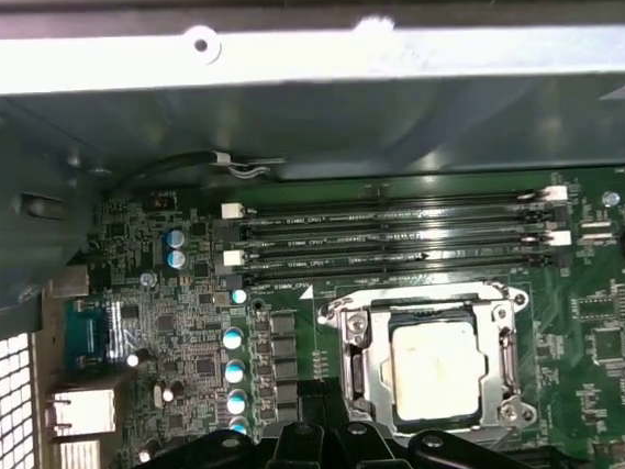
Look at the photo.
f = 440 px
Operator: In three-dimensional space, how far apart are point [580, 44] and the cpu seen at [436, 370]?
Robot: 6.6 inches
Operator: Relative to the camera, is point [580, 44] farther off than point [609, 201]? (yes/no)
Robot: no
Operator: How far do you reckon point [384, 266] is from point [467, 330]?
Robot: 1.9 inches
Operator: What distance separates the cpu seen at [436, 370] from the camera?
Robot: 8.0 inches
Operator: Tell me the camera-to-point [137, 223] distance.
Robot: 7.8 inches
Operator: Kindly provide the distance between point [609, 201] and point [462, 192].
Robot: 3.0 inches
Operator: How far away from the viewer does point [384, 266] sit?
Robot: 8.2 inches
